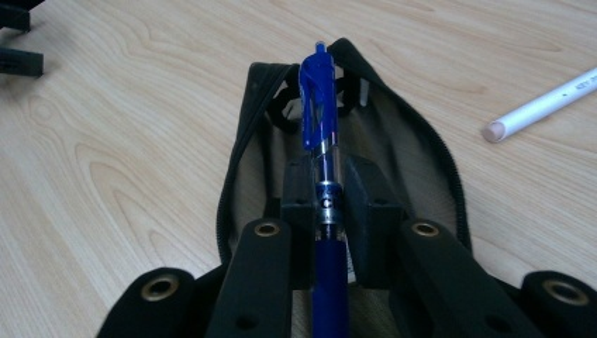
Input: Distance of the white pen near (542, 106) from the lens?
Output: About 190 millimetres
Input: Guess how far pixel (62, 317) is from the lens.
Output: About 188 millimetres
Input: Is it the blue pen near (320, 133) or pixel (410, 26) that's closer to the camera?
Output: The blue pen near (320, 133)
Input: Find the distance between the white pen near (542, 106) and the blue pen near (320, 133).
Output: About 158 millimetres
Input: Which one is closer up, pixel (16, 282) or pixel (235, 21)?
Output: Pixel (16, 282)
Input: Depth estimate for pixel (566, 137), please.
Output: About 190 millimetres
